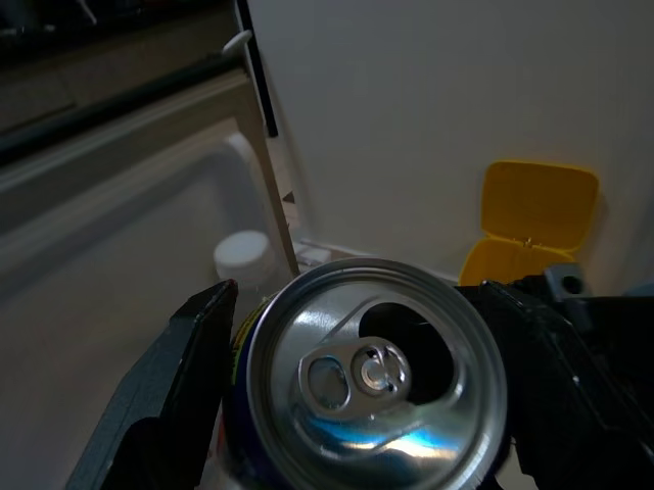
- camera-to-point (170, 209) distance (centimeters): 29
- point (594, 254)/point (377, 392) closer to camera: point (377, 392)
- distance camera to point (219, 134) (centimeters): 28
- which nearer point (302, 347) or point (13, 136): point (302, 347)
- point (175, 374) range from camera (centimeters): 7
